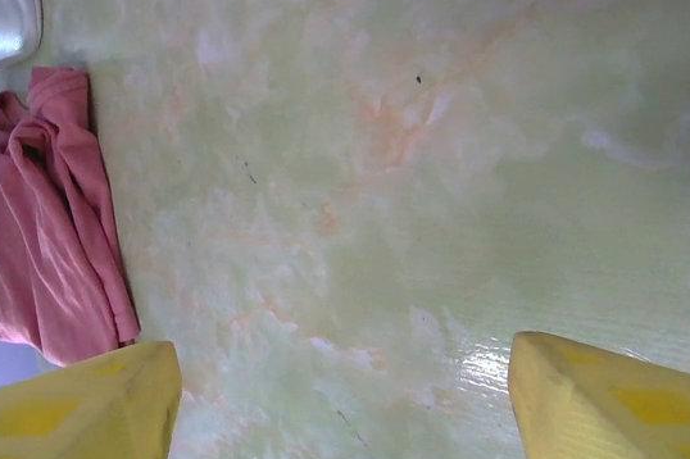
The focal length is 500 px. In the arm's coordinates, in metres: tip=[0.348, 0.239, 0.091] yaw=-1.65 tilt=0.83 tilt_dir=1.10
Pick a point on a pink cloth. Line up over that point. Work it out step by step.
Pink cloth: pixel (41, 282)
Spot straight below the gripper: (527, 258)
Error right in the picture ≈ -0.389 m
Error up in the picture ≈ -0.098 m
Picture right, in the arm's axes = (cos(yaw), sin(yaw)) = (cos(-1.65), sin(-1.65)) = (-0.079, -0.997)
Picture up, in the arm's axes = (-sin(yaw), cos(yaw)) = (0.997, -0.079)
Move = error right · picture right + error up · picture up = -0.389 · (-0.079, -0.997) + (-0.098) · (0.997, -0.079) = (-0.067, 0.396) m
Goal = tip + move = (0.348, 0.239) + (-0.067, 0.396) = (0.281, 0.635) m
Length of the move = √((-0.067)² + 0.396²) = 0.402 m
Lined up before the move (within 0.02 m)? 0.402 ≥ 0.02, so no
